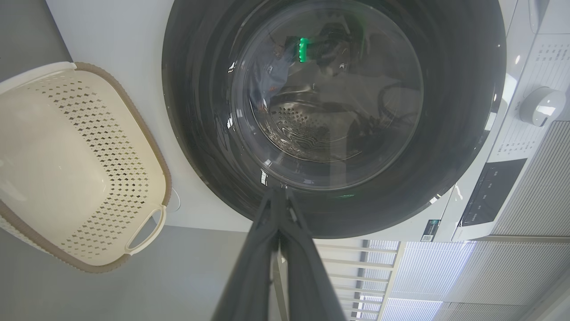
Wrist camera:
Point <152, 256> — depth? Approx. 56 centimetres.
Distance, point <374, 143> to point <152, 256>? Approx. 60 centimetres.
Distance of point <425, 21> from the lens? Approx. 25 centimetres.
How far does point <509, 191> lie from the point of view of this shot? Approx. 36 centimetres.
